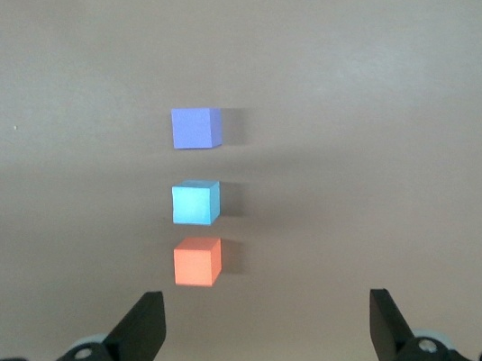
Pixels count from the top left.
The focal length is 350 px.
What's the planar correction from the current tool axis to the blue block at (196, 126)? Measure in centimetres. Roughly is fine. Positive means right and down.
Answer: -13, -8
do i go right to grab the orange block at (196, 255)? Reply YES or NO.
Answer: NO.
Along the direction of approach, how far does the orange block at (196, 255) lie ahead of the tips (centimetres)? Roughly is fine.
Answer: 39
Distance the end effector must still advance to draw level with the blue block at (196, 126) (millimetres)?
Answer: 371
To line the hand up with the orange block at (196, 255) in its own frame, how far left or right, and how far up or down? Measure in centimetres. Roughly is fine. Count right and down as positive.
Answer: -14, 13
